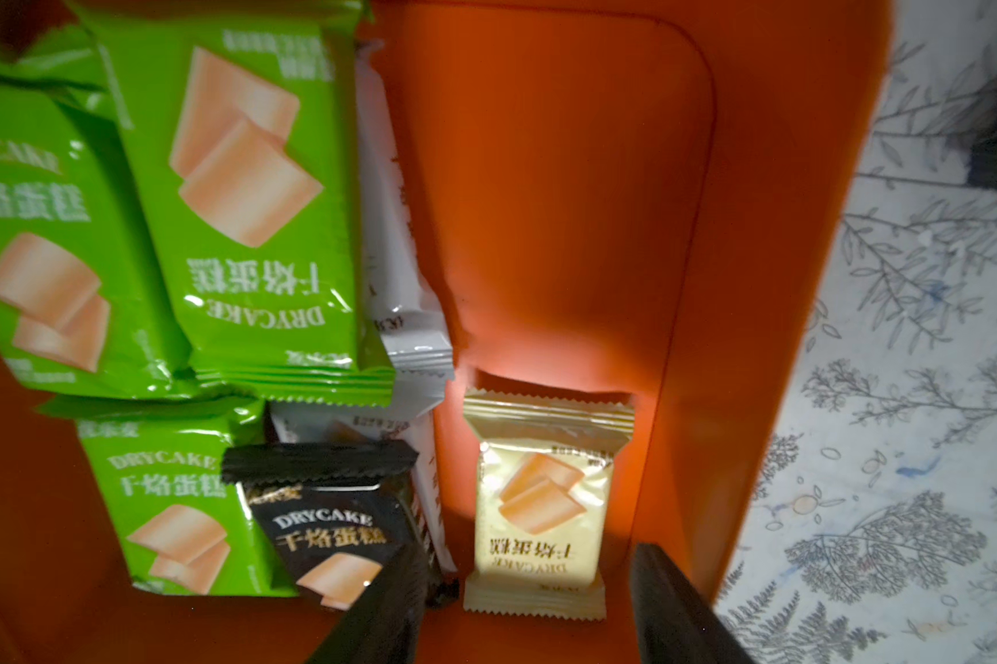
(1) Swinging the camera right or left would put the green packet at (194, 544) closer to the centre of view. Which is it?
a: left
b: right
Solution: a
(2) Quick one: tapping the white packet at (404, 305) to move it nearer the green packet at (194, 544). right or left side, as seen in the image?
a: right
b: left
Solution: a
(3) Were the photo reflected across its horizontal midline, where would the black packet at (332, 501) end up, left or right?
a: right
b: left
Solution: b
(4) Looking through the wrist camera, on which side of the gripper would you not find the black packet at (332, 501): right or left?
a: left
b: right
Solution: b
